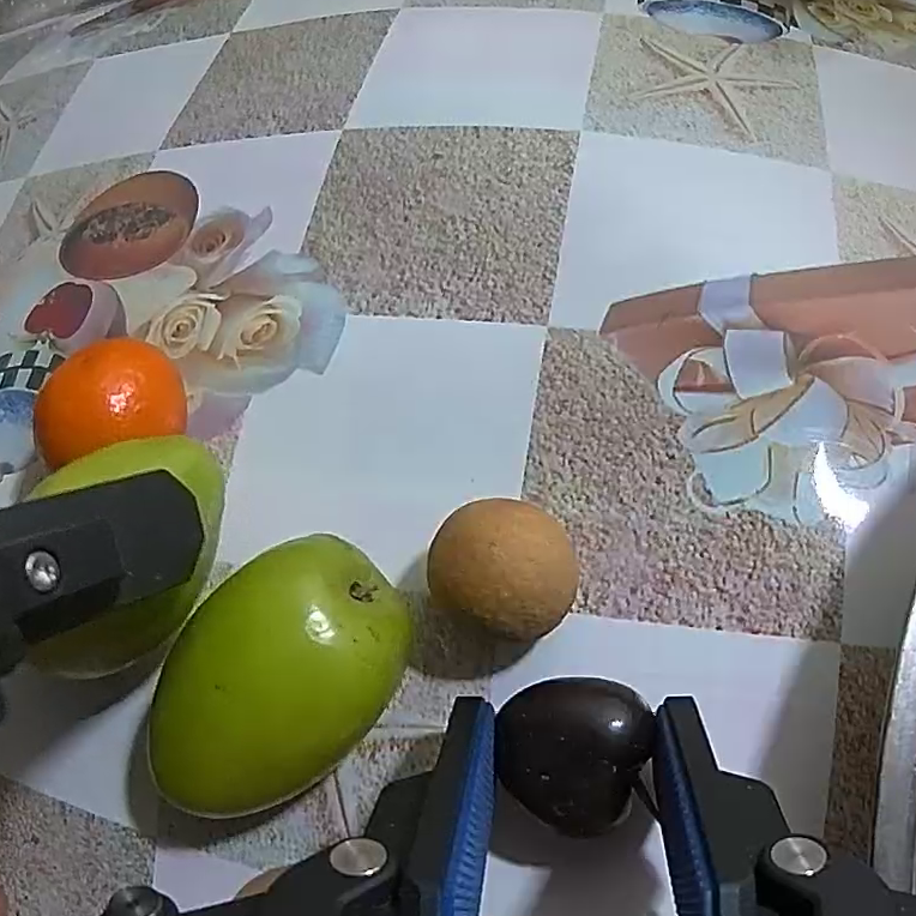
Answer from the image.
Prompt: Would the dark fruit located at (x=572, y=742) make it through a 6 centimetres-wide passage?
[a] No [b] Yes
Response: b

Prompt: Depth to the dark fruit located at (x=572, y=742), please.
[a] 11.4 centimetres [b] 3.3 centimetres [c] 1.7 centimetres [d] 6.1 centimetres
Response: a

